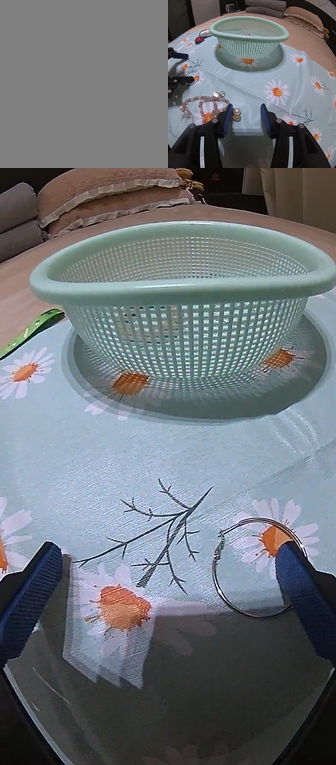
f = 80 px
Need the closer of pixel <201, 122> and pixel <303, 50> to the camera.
Pixel <201, 122>
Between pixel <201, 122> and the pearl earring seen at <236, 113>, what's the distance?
6.6 cm
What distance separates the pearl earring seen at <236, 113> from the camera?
12.0 cm
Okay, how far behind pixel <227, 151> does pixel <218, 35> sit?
3.2 cm
